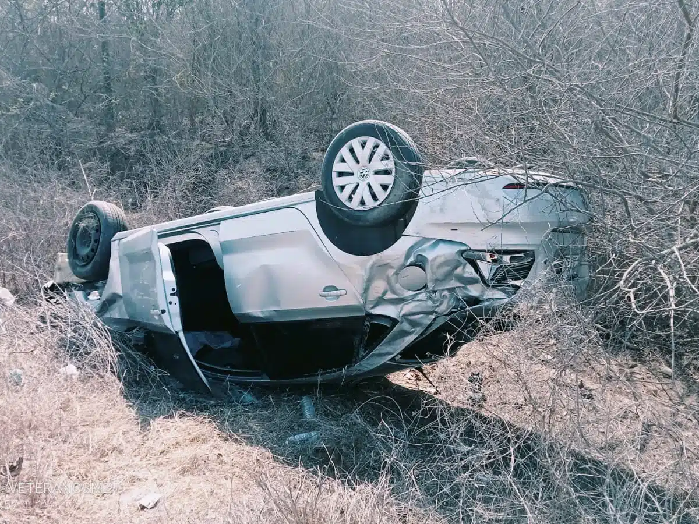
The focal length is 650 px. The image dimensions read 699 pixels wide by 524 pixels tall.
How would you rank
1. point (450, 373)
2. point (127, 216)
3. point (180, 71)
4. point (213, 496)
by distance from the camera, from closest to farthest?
point (213, 496) < point (450, 373) < point (127, 216) < point (180, 71)

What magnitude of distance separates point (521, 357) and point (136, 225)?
7.62m

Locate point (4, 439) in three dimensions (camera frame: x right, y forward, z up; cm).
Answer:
(-208, 393, -107)

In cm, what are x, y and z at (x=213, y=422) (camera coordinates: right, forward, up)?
(-101, 481, -119)

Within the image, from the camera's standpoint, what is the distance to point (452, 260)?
3985mm

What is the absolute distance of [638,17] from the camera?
4.59m

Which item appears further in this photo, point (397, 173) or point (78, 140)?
point (78, 140)

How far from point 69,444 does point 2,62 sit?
12190 mm

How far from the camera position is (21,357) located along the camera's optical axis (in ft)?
18.1

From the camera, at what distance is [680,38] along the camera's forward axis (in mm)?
4254

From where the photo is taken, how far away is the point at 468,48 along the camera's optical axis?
15.8 ft

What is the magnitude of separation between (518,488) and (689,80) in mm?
2650

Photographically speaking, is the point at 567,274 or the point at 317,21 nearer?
the point at 567,274

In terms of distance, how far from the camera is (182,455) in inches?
168

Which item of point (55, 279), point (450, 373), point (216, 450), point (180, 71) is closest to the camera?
point (216, 450)

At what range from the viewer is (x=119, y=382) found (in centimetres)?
540

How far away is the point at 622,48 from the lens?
4.67 meters

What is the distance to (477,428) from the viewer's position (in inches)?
148

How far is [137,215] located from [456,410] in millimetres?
7272

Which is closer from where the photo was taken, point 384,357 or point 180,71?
point 384,357

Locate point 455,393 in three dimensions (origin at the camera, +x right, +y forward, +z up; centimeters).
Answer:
(78, 471, -96)

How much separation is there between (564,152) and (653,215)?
2.17 feet

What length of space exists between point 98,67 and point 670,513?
13.9m
